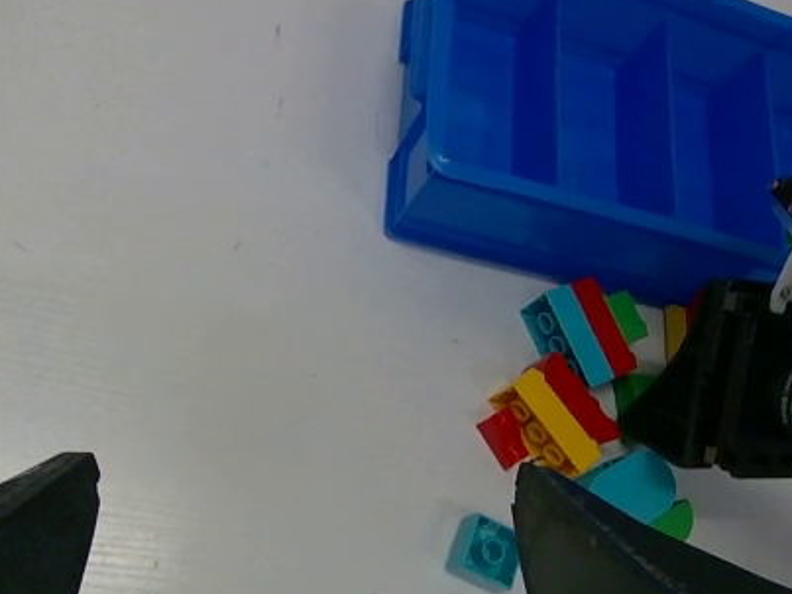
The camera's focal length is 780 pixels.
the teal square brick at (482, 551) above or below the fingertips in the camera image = below
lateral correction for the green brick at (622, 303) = right
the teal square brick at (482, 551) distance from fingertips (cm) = 28.2
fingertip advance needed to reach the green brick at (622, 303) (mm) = 263
